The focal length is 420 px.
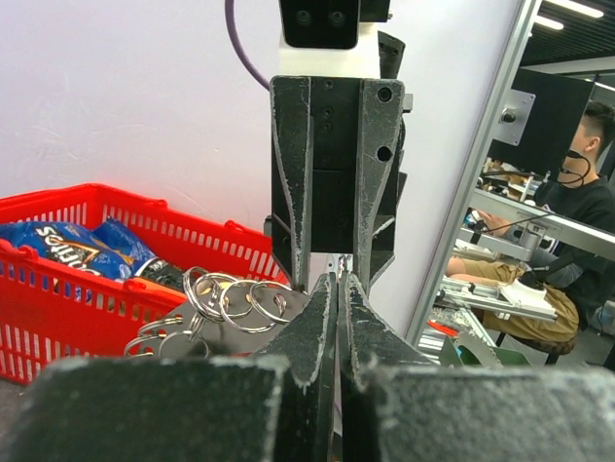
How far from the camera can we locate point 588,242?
2.820 ft

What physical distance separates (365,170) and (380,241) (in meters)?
0.051

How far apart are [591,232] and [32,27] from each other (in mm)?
1147

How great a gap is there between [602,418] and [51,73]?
95.1 centimetres

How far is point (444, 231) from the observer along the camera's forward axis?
85.5 cm

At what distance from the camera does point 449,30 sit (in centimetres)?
74.4

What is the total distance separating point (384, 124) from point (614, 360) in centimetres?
341.4

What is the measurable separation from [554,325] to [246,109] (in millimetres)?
1343

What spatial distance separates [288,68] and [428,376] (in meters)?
0.235

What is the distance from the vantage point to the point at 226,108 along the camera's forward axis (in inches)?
31.77

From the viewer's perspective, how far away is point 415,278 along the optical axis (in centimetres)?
89.3

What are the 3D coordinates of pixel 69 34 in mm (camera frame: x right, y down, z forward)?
(-416, -346, 773)

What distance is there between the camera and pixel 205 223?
2.696 ft

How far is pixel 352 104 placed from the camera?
9.10 inches

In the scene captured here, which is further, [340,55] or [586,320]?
[586,320]

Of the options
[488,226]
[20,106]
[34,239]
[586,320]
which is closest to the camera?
[34,239]

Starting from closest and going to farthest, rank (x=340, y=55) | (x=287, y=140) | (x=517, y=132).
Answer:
(x=287, y=140) → (x=340, y=55) → (x=517, y=132)

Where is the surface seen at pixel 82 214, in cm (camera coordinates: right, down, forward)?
(-42.8, -3.1, 84.0)

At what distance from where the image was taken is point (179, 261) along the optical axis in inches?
33.47

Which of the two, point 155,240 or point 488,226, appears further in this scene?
point 488,226

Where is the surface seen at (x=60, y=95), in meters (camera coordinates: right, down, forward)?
(-0.449, -0.249, 0.806)

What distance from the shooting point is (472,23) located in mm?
741

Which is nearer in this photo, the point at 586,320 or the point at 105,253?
the point at 105,253
